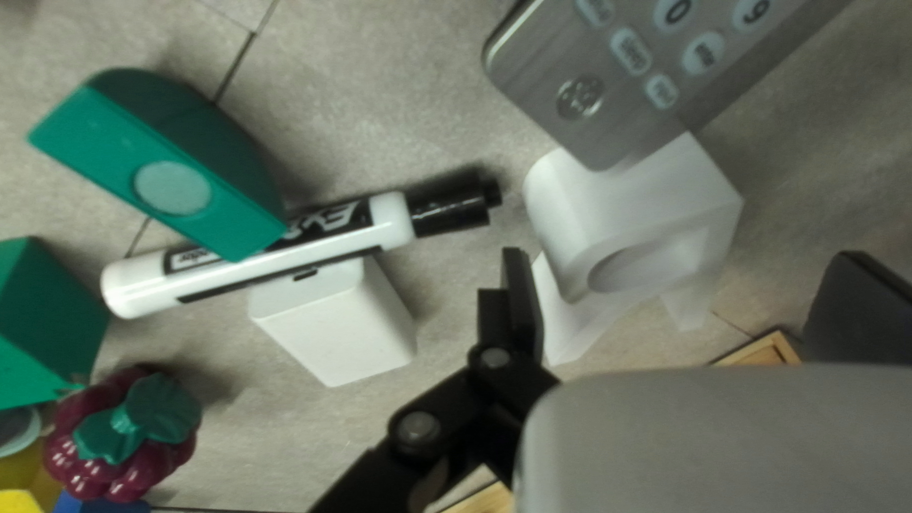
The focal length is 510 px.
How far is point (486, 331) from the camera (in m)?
0.12
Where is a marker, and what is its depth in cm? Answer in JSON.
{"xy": [394, 220], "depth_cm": 15.0}
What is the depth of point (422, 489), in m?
0.10
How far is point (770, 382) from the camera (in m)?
0.08
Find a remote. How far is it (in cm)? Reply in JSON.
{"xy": [590, 95], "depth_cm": 11.4}
